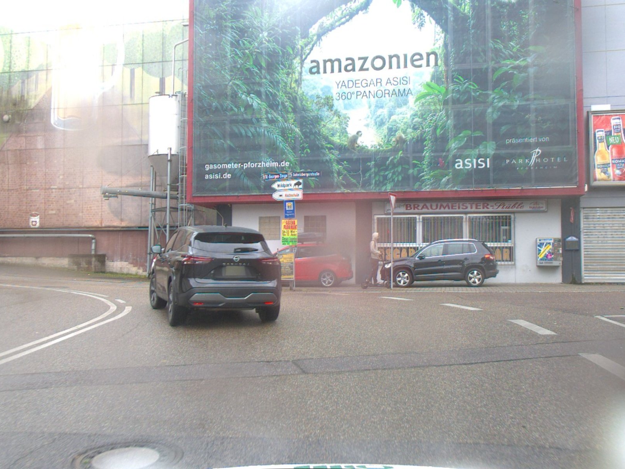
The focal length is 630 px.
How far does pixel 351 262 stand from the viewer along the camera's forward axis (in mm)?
24943

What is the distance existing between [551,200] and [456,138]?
14.7 feet

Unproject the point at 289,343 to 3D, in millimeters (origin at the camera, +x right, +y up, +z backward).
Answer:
(-316, -1432, -8689)

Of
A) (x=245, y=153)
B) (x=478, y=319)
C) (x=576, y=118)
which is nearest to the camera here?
(x=478, y=319)

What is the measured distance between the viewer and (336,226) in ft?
87.7

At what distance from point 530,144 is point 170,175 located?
18.0m

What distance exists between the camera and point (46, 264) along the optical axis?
37.6 metres

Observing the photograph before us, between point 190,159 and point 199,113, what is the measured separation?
1.94m

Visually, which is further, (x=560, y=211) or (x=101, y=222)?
(x=101, y=222)

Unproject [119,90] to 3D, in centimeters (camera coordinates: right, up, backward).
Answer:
(-1146, 819, -3744)

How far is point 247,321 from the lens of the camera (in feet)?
32.0

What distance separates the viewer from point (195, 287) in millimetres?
9493

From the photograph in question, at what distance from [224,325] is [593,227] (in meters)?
19.4

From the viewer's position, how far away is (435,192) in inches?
978

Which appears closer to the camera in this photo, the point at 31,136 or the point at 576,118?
the point at 576,118

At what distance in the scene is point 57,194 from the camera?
125 ft

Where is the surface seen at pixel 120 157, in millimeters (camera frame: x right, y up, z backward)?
(-11343, 4322, -37144)

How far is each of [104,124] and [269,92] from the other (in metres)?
15.3

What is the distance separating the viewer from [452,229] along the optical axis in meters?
25.8

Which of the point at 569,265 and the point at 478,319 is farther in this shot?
the point at 569,265

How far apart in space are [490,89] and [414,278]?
7.66 meters

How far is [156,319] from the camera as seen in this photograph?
1103cm

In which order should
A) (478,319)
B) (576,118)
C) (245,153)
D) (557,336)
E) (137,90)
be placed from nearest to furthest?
(557,336)
(478,319)
(576,118)
(245,153)
(137,90)
